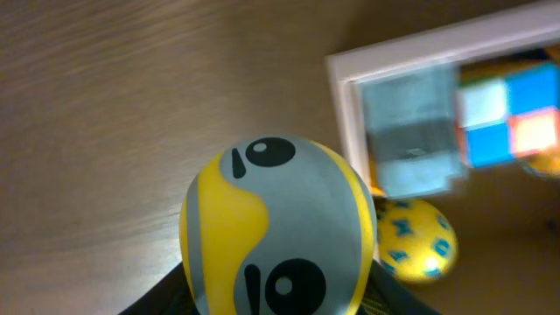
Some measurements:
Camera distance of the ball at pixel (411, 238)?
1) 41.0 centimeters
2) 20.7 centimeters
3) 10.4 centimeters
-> 2
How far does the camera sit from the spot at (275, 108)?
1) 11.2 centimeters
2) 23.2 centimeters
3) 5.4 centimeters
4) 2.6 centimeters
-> 2
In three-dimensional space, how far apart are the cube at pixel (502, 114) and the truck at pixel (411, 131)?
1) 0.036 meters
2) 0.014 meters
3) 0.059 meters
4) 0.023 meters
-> 3
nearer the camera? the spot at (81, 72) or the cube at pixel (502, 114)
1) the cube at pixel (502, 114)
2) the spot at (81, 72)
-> 1
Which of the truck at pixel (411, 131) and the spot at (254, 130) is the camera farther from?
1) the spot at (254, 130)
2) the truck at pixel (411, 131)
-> 1
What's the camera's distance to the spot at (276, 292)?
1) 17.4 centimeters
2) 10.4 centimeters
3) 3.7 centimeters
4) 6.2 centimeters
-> 4
